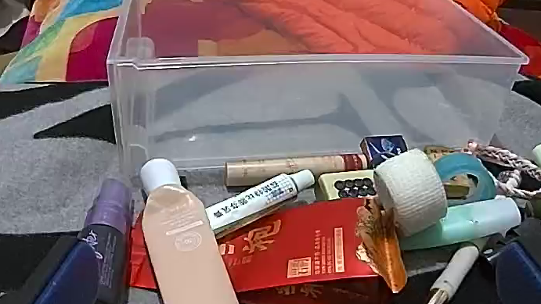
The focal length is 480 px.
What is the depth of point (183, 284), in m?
0.185
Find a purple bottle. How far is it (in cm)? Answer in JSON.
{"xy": [111, 248], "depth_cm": 19.6}
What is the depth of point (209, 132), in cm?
26.4
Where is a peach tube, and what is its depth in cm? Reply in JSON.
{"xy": [200, 280], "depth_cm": 18.9}
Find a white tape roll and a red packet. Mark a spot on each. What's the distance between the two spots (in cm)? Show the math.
White tape roll: at (412, 189), depth: about 21.3 cm
Red packet: at (306, 256), depth: about 20.4 cm
Difference in the image plane: about 5.6 cm
Depth difference = 21.3 - 20.4 = 0.9 cm
Total distance = sqrt(difference in the image plane^2 + depth difference^2) = sqrt(5.6^2 + 0.9^2) = 5.7 cm
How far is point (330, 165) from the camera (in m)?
0.278
